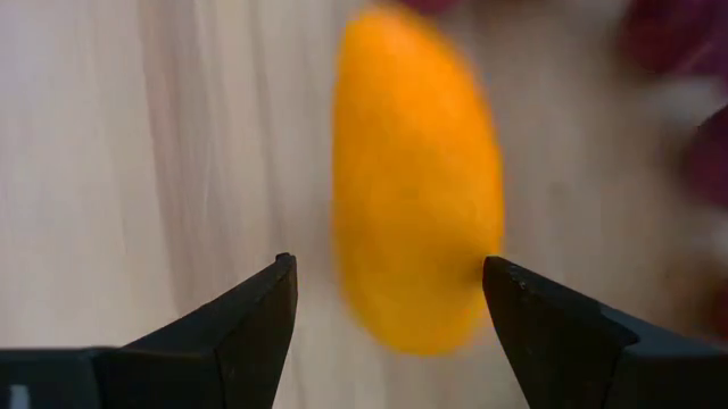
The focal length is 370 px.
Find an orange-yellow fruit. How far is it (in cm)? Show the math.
Pixel: (418, 194)
Edges: (334, 178), (501, 180)
Size in the image = sqrt((501 - 334)^2 + (180 - 178)^2) = 167 px
True size: about 5.1 cm
Distance from the camera = focal length * true size / size in the image = 370 * 5.1 / 167 = 11.3 cm
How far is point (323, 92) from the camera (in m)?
0.154
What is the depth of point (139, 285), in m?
0.163
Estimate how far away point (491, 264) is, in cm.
10.2
